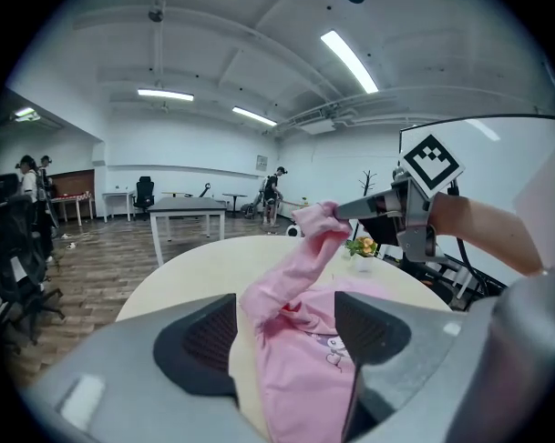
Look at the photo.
Compute the depth of the raised sleeve near (302, 255) in camera coordinates. Reply in plain English.
0.23 m from the camera.
Please estimate how far the spot at pixel (244, 202) lies from the raised sleeve near (302, 255). Reply in plain English.
Looks like 4.96 m.
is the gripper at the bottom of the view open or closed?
it's open, with a gap between its two dark jaws.
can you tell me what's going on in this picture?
a pink piece of clothing lies on a round, pale table with part of it lifted by a gripper, while another gripper is in the foreground and a few people stand further back in a large white room.
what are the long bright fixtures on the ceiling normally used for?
lighting up the room
